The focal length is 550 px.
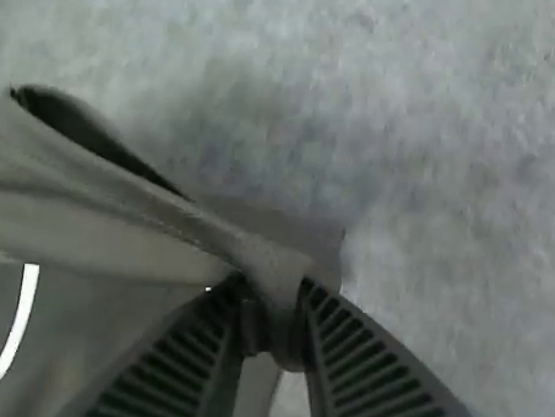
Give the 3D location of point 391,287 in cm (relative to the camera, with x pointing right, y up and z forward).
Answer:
(5.4, -3.7, 25.8)

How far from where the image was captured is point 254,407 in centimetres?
23.9

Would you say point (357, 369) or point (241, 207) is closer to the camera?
point (357, 369)

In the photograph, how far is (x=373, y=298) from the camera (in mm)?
256

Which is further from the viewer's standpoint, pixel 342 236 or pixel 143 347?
pixel 342 236

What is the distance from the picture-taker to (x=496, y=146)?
0.272 metres

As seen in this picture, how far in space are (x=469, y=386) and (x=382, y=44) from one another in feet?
0.558

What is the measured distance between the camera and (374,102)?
0.869 ft

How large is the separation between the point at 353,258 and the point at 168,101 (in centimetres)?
11.1

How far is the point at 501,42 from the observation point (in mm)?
277

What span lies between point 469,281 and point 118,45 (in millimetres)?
197

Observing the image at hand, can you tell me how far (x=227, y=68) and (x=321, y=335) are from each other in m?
0.174

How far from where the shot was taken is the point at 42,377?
0.223m

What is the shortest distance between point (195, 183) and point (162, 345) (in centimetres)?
15.4

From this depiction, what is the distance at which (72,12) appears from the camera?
0.249m

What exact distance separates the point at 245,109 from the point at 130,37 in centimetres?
6.0

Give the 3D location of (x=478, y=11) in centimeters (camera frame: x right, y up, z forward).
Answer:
(10.3, 10.1, 27.7)

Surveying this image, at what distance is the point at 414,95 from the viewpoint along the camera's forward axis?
26.8 centimetres

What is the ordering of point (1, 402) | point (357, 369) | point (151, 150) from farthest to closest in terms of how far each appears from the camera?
point (151, 150) → point (1, 402) → point (357, 369)

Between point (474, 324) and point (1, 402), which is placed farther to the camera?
point (474, 324)

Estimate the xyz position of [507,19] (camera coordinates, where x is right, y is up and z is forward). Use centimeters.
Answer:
(12.0, 9.9, 27.9)

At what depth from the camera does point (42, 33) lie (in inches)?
9.70

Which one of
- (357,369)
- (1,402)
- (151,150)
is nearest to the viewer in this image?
(357,369)
